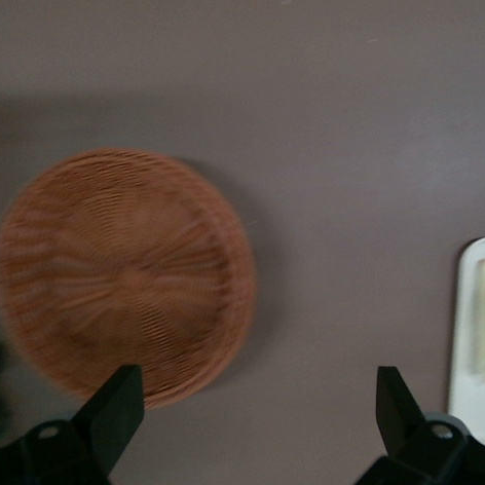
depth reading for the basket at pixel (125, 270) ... 48 cm
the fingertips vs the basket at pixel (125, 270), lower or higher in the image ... lower
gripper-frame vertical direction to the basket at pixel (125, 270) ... down
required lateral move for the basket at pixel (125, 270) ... left
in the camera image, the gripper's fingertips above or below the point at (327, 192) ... below
